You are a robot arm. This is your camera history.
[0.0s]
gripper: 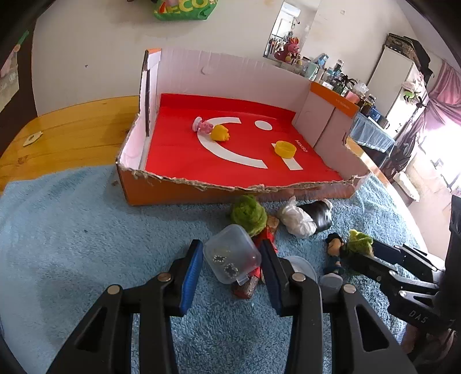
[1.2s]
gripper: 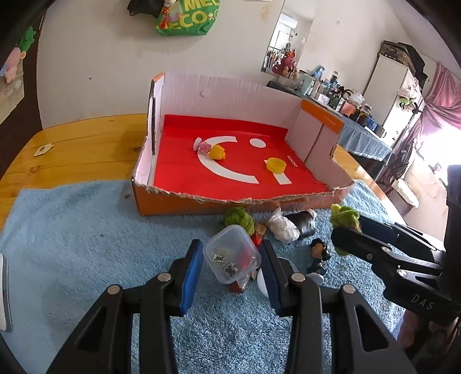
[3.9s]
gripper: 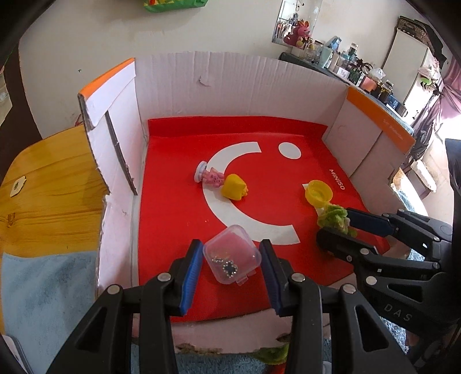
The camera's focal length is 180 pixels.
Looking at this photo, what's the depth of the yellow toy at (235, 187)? 153 millimeters.
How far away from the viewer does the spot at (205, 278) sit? 118 millimeters.
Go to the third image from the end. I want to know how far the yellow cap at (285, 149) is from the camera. 239 millimeters.
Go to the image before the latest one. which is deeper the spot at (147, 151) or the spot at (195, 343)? The spot at (147, 151).
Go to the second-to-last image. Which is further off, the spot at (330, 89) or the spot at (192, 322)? The spot at (330, 89).
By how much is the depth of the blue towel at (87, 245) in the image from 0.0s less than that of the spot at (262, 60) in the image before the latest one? 884 millimeters.
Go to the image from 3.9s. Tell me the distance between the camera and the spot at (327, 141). 244 millimeters.
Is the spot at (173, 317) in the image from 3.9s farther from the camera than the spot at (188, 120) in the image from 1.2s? No.
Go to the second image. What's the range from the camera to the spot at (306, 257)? 176 millimeters.
